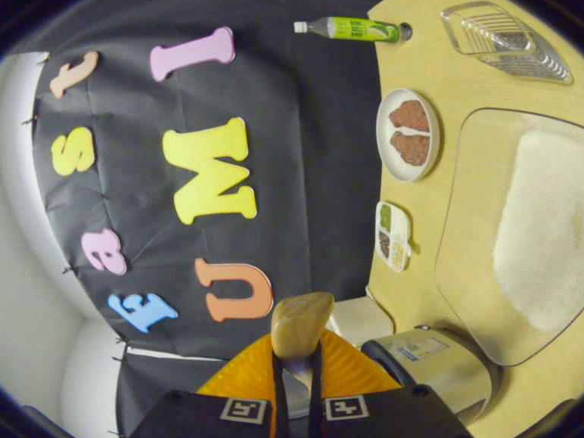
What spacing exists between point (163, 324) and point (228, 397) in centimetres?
107.3

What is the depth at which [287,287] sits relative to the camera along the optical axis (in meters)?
0.84

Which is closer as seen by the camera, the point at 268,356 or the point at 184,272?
the point at 268,356

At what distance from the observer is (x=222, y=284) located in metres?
0.83

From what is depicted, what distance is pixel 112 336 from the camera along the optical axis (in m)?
0.88

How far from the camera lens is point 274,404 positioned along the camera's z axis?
62 mm

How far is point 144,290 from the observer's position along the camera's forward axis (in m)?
0.82

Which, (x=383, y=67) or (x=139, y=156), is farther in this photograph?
(x=139, y=156)

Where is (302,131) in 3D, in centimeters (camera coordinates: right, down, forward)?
(3.3, -30.4, 69.1)

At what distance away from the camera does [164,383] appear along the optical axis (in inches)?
35.90

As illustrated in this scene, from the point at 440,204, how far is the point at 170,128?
787 mm

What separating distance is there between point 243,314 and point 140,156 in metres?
0.77

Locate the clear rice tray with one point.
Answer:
(538, 228)

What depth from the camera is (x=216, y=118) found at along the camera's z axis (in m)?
0.67

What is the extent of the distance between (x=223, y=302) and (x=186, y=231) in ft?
1.10

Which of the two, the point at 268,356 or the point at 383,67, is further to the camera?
the point at 383,67

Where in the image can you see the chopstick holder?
(507,39)

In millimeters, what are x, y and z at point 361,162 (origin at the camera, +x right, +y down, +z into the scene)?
(221, -207, 728)

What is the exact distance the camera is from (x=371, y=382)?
0.07m
